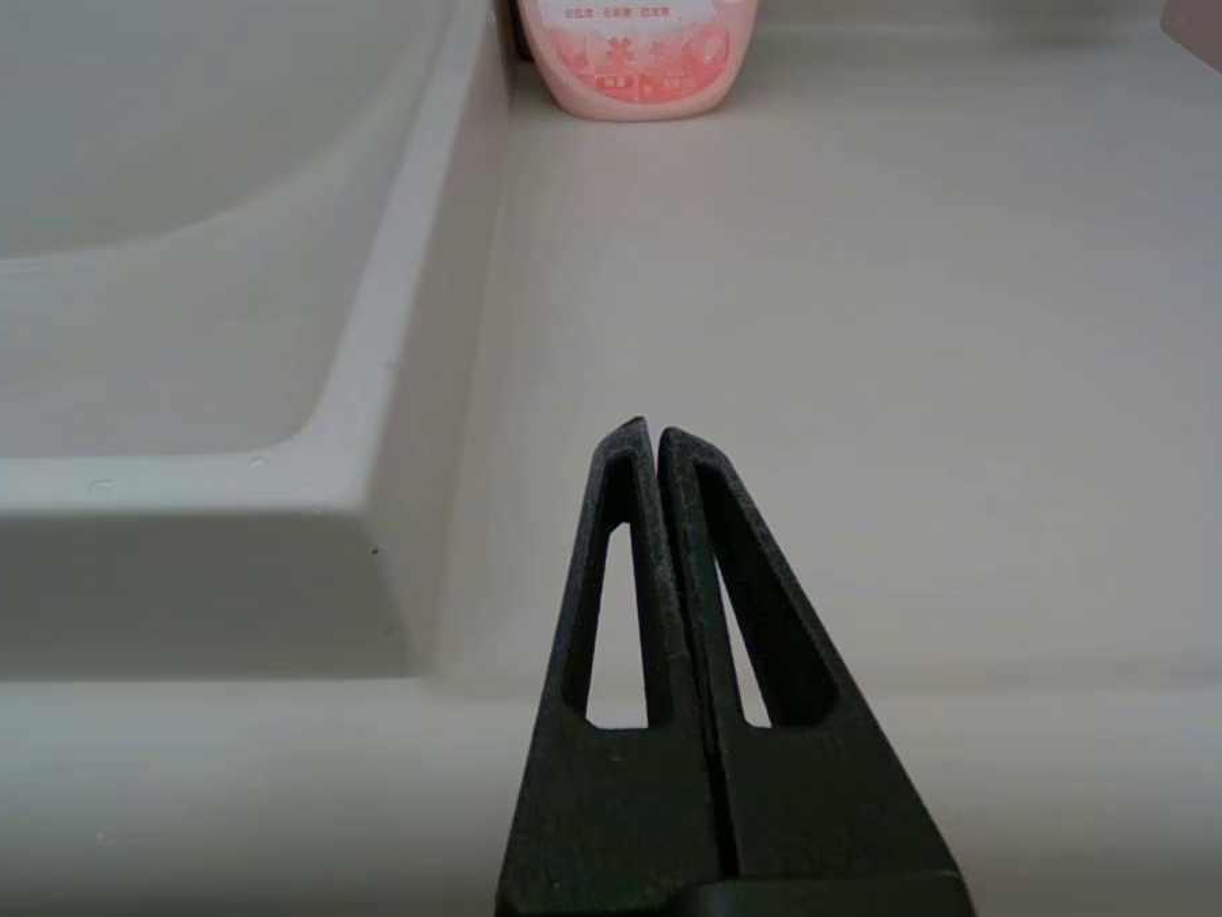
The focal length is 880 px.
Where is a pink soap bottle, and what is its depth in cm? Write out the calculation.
Position in the image: (640, 59)
Edge pixels: (535, 60), (742, 60)
Apparent size = 742 - 535 = 207 px
Actual size ≈ 9.3 cm
Depth = focal length · actual size / apparent size = 880 · 9.3 / 207 = 39.5 cm
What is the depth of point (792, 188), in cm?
35.8
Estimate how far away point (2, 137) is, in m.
0.411
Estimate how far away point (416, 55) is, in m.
0.390
